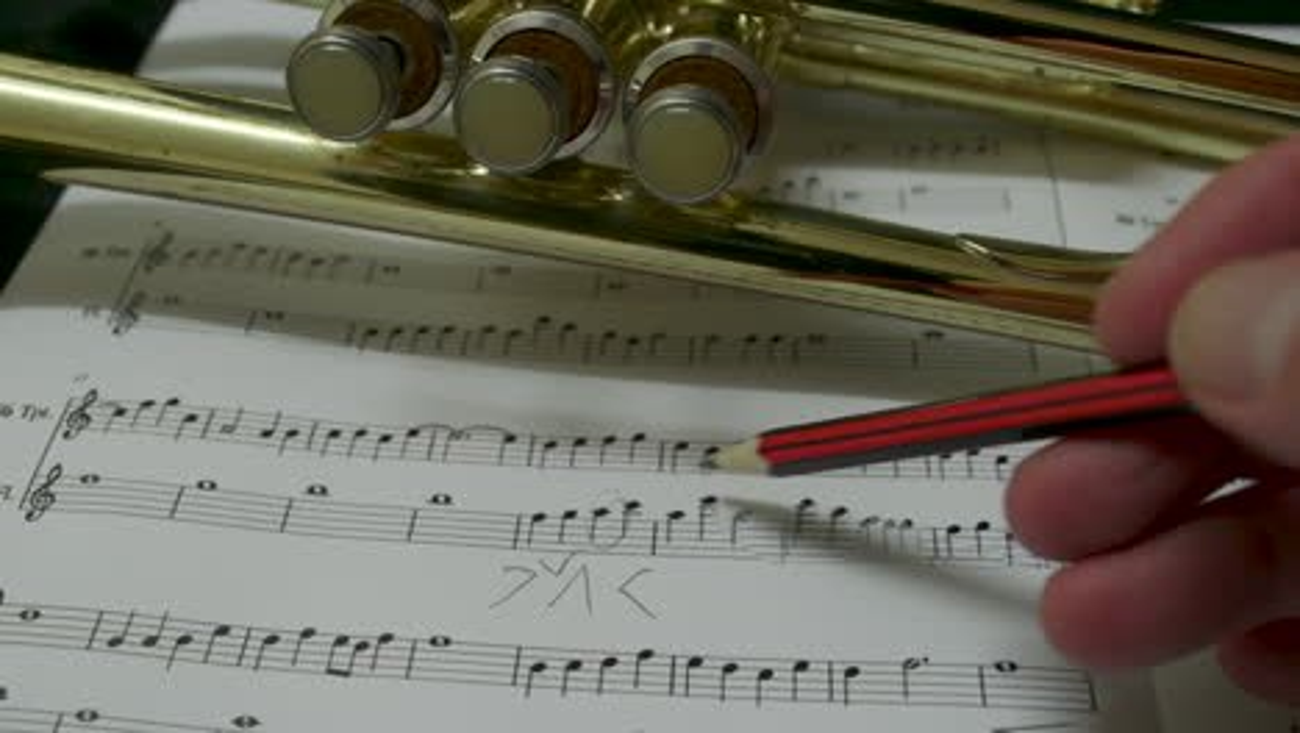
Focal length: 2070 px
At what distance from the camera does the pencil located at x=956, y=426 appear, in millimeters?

Approximately 270 mm.

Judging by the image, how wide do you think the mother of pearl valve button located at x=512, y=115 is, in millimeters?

I'd put it at 17 mm.

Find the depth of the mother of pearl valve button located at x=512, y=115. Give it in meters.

0.304 m, roughly.

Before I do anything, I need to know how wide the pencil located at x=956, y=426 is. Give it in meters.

About 0.006 m.

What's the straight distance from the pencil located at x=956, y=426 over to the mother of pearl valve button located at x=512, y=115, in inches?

Best guess: 3.2 in.

